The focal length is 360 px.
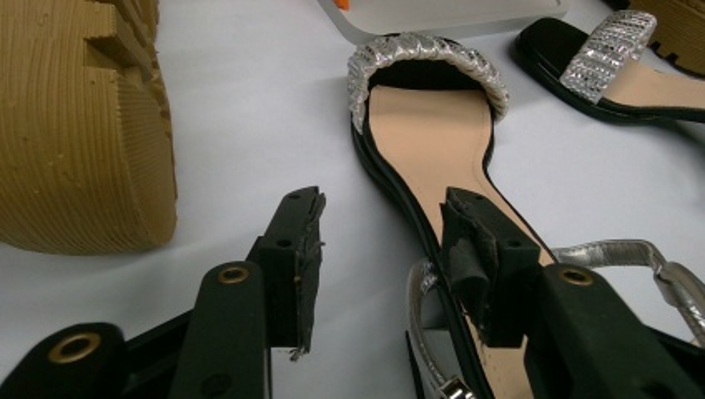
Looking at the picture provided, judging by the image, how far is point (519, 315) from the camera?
78 mm

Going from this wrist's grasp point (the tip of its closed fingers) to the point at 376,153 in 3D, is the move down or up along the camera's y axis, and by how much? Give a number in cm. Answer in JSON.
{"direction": "up", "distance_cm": 2.9}

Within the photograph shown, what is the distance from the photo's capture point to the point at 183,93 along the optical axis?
0.192 meters

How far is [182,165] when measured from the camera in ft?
0.555

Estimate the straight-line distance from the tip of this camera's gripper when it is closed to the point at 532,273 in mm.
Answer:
47

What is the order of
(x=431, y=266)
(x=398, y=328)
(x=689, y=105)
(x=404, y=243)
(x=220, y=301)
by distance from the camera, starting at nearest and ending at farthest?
(x=220, y=301) → (x=431, y=266) → (x=398, y=328) → (x=404, y=243) → (x=689, y=105)

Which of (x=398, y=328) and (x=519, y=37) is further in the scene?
(x=519, y=37)

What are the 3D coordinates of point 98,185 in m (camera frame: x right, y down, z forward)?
(-0.064, -0.003, 0.091)

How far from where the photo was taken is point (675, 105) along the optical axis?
0.842ft

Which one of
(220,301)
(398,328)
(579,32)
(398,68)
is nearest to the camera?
(220,301)

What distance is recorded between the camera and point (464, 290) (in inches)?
3.28

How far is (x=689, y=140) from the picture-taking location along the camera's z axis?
285 millimetres

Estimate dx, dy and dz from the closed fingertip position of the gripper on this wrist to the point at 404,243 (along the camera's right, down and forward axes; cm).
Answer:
(1.5, 1.5, 6.1)

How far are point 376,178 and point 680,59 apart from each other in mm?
348

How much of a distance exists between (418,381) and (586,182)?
17.4 cm

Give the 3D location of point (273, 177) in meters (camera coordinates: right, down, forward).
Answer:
(-0.038, -0.011, 0.178)

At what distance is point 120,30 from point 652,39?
1.470 ft

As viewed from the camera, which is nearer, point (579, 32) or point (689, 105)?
point (689, 105)

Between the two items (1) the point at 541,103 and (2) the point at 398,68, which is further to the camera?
(1) the point at 541,103

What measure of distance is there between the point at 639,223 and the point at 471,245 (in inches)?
7.80

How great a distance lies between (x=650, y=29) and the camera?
10.65 inches

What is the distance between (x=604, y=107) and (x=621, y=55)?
0.116 ft

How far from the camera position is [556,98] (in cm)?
27.2

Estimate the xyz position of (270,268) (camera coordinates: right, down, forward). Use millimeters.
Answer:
(-17, 15, 76)

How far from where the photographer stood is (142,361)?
0.206ft

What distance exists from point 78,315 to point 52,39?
0.310 feet

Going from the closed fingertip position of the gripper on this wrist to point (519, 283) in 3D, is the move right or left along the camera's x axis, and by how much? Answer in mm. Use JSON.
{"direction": "right", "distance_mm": 25}
